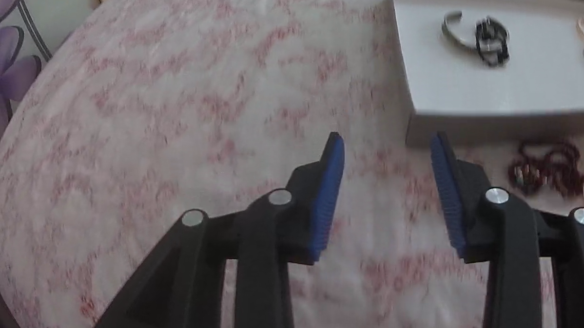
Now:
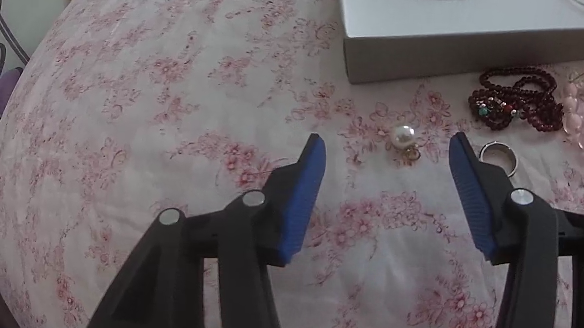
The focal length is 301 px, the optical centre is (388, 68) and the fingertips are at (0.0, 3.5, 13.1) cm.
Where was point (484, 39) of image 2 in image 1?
[529, 118]
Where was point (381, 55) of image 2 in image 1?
[441, 128]
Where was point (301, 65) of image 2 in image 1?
[359, 125]
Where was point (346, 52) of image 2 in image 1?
[411, 124]
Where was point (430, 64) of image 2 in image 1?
[476, 135]
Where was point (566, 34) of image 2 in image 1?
out of view
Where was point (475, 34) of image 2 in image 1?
[523, 114]
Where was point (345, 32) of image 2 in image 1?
[412, 106]
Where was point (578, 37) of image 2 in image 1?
out of view
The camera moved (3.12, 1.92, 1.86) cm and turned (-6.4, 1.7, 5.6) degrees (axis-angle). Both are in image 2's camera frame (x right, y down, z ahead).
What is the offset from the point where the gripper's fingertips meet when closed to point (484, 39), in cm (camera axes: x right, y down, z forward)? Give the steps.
Same point in image 1: (529, 118)
Lens distortion: too large to triangulate
Estimated depth ≈ 15.7 cm
Right of the camera ≈ 5.2 cm
Down from the camera ≈ -1.6 cm
Offset = (right, down, depth) - fingertips = (5.2, -1.6, 15.7) - (0.0, 3.5, 13.1) = (5.2, -5.1, 2.6) cm
Would closing now pinch that exact spot? no
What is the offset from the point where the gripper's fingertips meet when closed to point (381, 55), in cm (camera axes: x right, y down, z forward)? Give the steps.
Same point in image 1: (441, 128)
Lens distortion: small
Corrected for the turn = (441, 128) rotated by (6.4, -1.7, -5.6) degrees = (435, 89)
Disparity in x = 435 - 381 = 54 px
Pixels from centre = 435 - 388 = 47 px
Depth = (focal length × move right - pixels from centre × move ahead) / disparity = (301 × 3.12 - 47 × 1.86) / 54 = (939.12 - 87.42) / 54 = 851.7 / 54 = 15.8 cm
Right of the camera = (x - centre x) × depth / focal length = (381 - 388) × 15.8 / 301 = -0.4 cm
Down from the camera = (y - centre y) × depth / focal length = (55 - 68) × 15.8 / 301 = -0.7 cm
Offset = (right, down, depth) - fingertips = (-0.4, -0.7, 15.8) - (0.0, 3.5, 13.1) = (-0.4, -4.2, 2.7) cm
Would closing now pinch that exact spot? no
